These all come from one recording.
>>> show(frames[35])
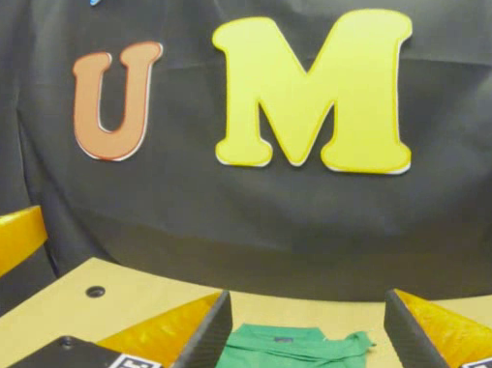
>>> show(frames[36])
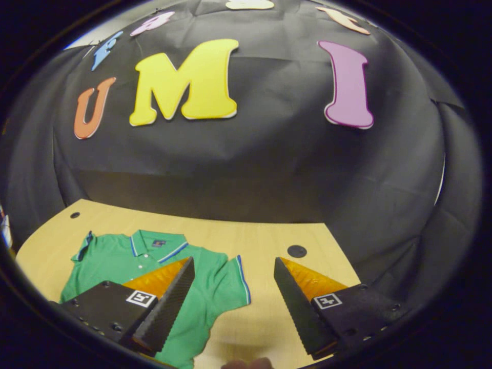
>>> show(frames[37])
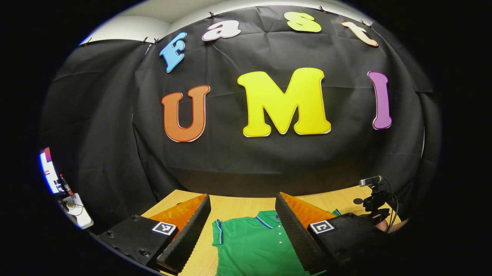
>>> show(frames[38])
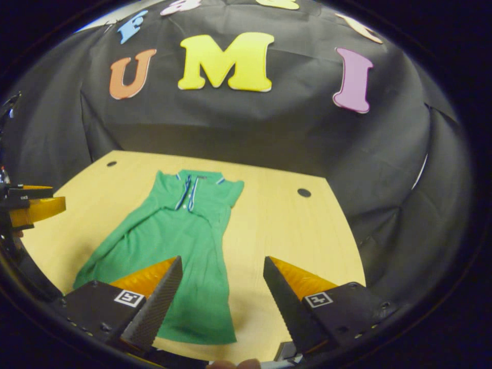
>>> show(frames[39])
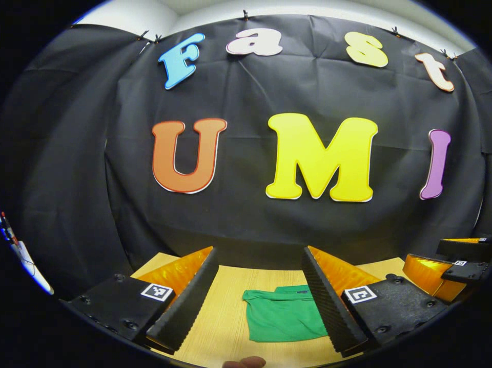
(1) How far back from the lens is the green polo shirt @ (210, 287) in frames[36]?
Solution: 27.4 centimetres
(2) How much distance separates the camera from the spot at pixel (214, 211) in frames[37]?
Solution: 44.4 centimetres
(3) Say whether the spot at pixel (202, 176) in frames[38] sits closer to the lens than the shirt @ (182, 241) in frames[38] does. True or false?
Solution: false
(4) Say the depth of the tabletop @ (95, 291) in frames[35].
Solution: 68.1 centimetres
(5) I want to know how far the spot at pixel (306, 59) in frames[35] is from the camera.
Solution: 47.1 centimetres
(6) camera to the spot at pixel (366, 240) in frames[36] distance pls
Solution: 45.6 centimetres
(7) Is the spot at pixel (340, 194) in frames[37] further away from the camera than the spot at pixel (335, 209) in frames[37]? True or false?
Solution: true
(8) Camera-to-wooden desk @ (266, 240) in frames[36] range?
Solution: 44.4 centimetres
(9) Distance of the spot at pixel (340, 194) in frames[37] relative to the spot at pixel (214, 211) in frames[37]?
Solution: 62.3 centimetres
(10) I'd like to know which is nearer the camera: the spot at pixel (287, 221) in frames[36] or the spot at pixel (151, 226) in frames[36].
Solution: the spot at pixel (151, 226) in frames[36]
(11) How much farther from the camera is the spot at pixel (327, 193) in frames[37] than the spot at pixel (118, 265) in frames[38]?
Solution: 23.0 centimetres
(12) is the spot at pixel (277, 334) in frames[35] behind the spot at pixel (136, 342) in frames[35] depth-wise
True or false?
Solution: true
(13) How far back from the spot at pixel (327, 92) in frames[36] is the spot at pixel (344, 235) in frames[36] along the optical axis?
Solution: 18.0 centimetres
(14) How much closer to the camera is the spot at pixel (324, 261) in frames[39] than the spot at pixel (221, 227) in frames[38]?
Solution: 30.1 centimetres
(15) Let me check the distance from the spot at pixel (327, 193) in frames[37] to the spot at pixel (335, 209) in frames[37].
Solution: 14.2 centimetres
